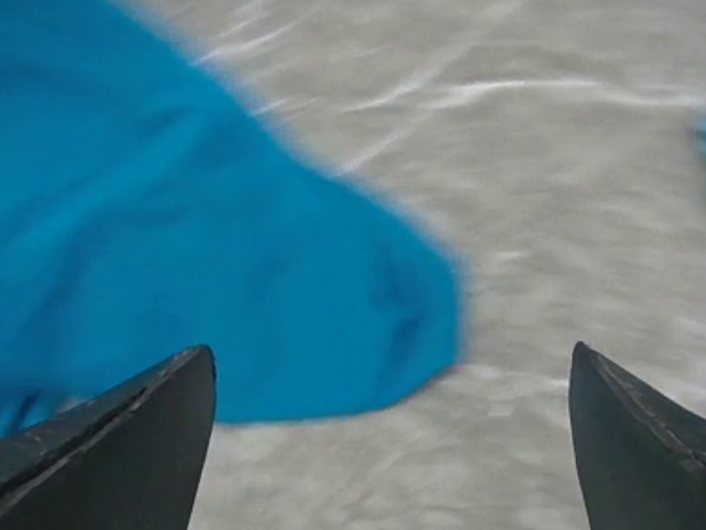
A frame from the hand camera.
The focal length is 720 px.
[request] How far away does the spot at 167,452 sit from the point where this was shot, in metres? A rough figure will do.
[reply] Maybe 0.12 metres.
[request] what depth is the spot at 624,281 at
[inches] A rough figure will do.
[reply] That's 15 inches.
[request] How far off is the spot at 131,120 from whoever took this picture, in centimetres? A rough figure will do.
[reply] The spot at 131,120 sits about 41 centimetres away.
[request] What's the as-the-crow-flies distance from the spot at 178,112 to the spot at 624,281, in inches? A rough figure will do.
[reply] Estimated: 10 inches.
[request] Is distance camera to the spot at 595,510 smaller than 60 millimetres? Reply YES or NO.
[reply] NO.
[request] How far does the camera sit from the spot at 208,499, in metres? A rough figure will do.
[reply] It's about 0.34 metres away.
